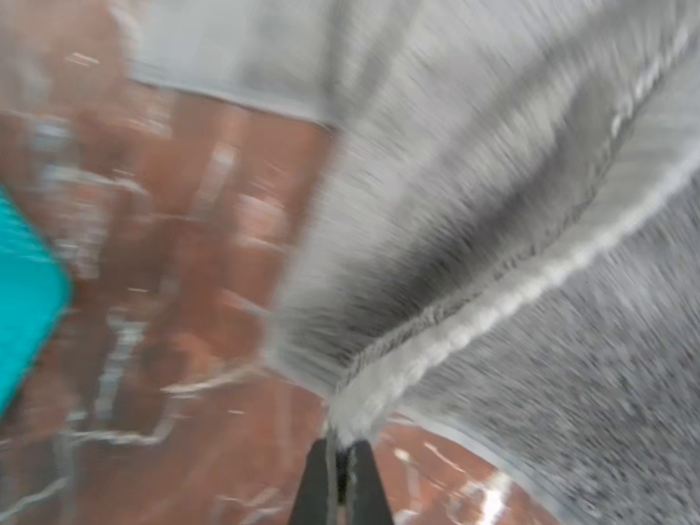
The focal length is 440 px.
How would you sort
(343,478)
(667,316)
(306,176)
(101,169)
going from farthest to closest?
1. (101,169)
2. (306,176)
3. (667,316)
4. (343,478)

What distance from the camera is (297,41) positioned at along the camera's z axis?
0.213 m

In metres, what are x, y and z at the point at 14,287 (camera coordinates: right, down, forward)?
(-0.168, 0.011, 0.219)

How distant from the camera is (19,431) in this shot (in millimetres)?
275

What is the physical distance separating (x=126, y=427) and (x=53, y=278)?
0.289ft

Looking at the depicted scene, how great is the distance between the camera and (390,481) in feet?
0.658

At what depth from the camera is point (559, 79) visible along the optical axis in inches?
6.16

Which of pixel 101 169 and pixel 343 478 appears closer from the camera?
pixel 343 478

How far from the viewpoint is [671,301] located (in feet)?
0.483

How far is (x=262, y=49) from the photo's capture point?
220 millimetres

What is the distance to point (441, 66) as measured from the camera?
178 millimetres

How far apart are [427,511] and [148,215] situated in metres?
0.198

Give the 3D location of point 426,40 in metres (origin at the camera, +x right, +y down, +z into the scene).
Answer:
(0.033, -0.090, 0.181)

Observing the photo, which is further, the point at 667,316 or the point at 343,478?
the point at 667,316

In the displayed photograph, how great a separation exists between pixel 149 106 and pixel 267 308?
13.3 cm

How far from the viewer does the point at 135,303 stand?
0.811 ft

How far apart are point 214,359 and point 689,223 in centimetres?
20.8

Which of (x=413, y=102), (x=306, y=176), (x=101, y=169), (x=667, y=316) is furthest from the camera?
(x=101, y=169)

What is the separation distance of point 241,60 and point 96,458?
222 millimetres

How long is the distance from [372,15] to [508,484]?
0.197 m

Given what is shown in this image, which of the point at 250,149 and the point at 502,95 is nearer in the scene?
the point at 502,95

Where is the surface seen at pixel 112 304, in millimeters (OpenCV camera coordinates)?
(-136, 22, 252)

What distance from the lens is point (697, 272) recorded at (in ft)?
0.470
